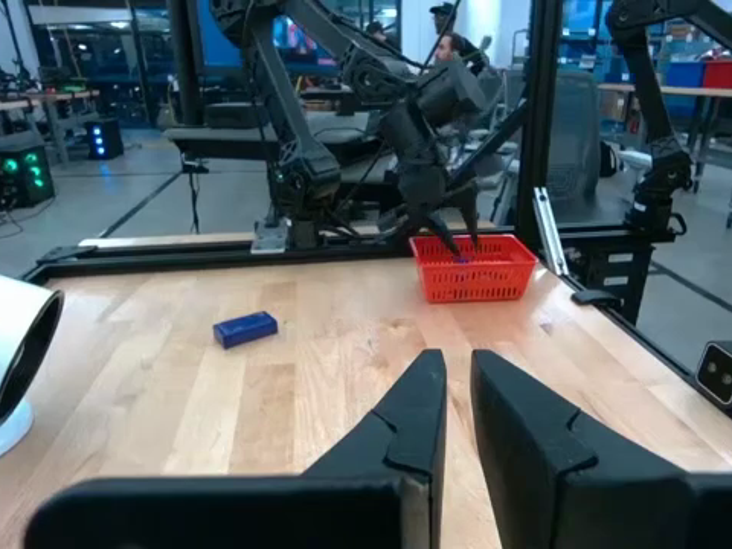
* **pixel <397, 144> ↔ pixel <182, 433> distance (millimetres):** 398
* **depth to pixel <693, 467> (millimetres):** 343
* **pixel <464, 471> observed depth (millimetres):** 354
* **camera range to pixel <185, 246> (millimetres):** 794
* **camera range to pixel <397, 144> (millimetres):** 609
